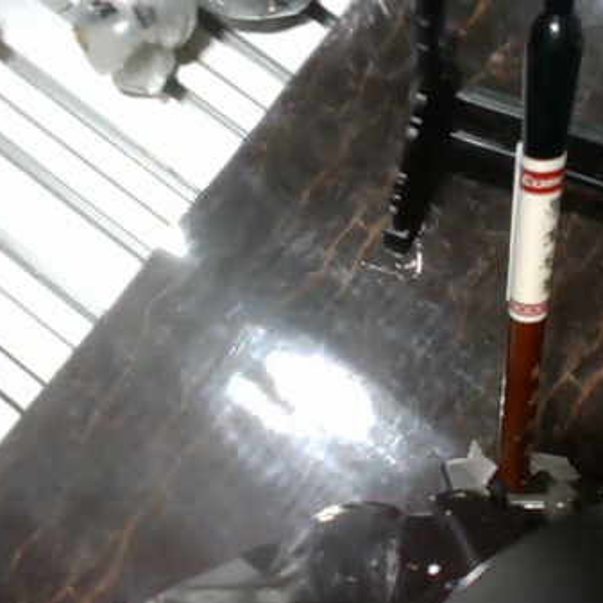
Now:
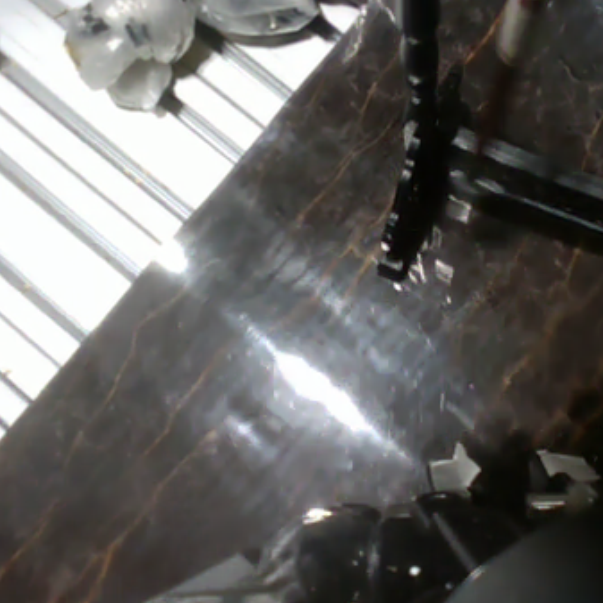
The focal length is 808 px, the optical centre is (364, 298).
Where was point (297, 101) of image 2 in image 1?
[298, 82]
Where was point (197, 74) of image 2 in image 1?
[199, 60]
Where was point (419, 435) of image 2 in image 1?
[430, 401]
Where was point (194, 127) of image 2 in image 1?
[197, 112]
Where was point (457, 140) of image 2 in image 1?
[460, 93]
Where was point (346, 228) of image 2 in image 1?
[350, 202]
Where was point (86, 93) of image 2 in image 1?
[93, 80]
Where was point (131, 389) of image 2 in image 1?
[145, 366]
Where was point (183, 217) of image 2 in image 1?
[190, 199]
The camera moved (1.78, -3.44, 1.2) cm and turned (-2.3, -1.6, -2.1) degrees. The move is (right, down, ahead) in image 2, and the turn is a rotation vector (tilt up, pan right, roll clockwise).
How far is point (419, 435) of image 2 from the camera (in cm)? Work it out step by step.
Match in image 1: (430, 401)
Lens distortion: small
Corrected for the turn = (430, 401) rotated by (2.3, 1.6, 2.1) degrees = (449, 371)
Parallax in y = 371 - 435 = -64 px
Pixels from centre = 371 - 298 = 73 px
Depth = (focal length * move down - pixels from centre * move ahead) / parallax = (808 * (-3.44) - 73 * 1.2) / (-64) = (-2779.52 - 87.6) / (-64) = -2867.12 / (-64) = 44.8 cm
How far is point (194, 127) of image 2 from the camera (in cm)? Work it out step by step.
Match in image 1: (197, 112)
Lens distortion: small
Corrected for the turn = (197, 112) rotated by (2.3, 1.6, 2.1) degrees = (226, 73)
Parallax in y = 73 - 127 = -54 px
Pixels from centre = 73 - 298 = -225 px
Depth = (focal length * move down - pixels from centre * move ahead) / parallax = (808 * (-3.44) - (-225) * 1.2) / (-54) = (-2779.52 - (-270)) / (-54) = -2509.52 / (-54) = 46.5 cm
